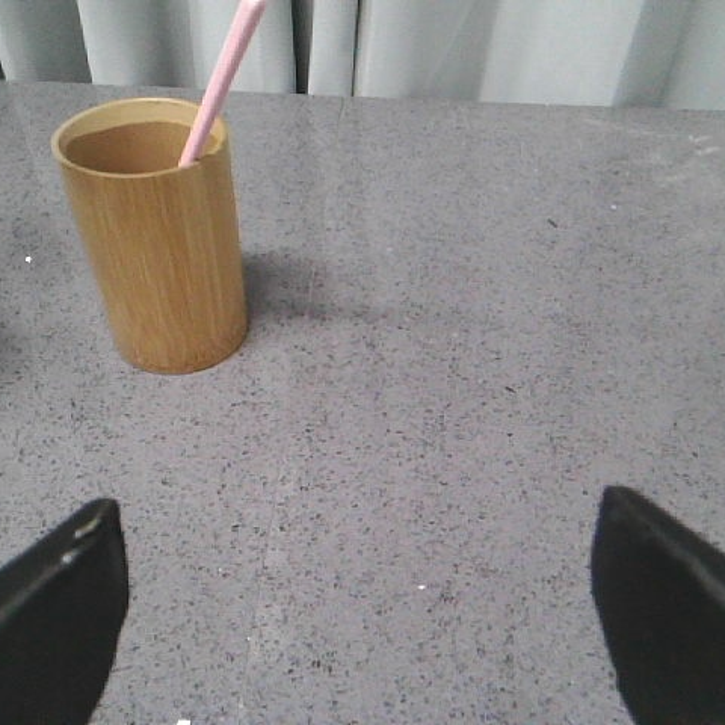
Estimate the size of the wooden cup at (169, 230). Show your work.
Physical size ≈ 14.7 cm
Edge pixels: (126, 99), (213, 365)
Size in the image = √((213 − 126)² + (365 − 99)²) = 280 px
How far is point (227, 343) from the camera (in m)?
0.427
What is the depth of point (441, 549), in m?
0.345
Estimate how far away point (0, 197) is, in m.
0.553
